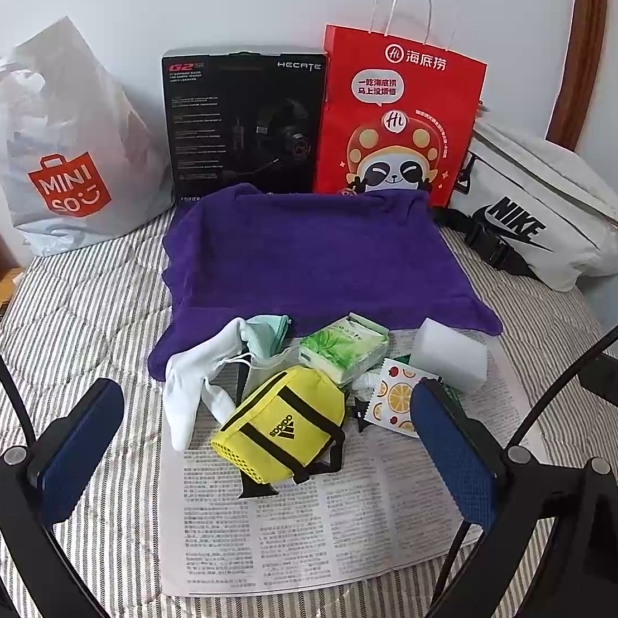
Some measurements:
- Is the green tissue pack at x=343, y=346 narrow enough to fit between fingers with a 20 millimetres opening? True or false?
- False.
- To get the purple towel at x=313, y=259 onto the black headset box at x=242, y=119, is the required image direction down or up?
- Up.
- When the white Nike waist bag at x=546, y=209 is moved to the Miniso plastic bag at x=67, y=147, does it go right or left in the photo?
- Left.
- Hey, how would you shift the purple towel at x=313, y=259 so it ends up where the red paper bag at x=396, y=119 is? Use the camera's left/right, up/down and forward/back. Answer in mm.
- Right: 120 millimetres, up: 195 millimetres, back: 20 millimetres.
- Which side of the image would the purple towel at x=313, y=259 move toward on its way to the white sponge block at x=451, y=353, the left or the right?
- Right.
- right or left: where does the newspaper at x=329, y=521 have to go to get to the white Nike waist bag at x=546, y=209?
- Right.
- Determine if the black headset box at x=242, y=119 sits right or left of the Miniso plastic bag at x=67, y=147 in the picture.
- Right.
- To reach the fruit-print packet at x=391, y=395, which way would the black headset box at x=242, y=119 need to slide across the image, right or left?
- Right.
